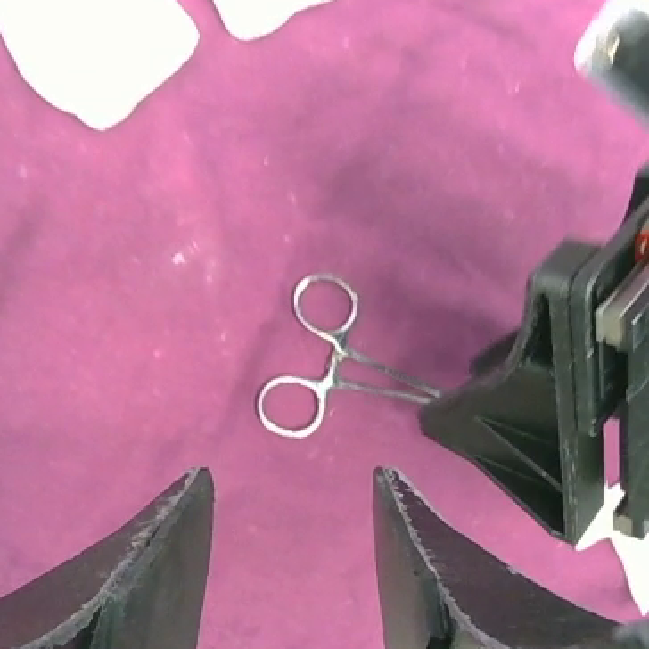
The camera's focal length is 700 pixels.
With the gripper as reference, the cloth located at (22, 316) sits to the left.
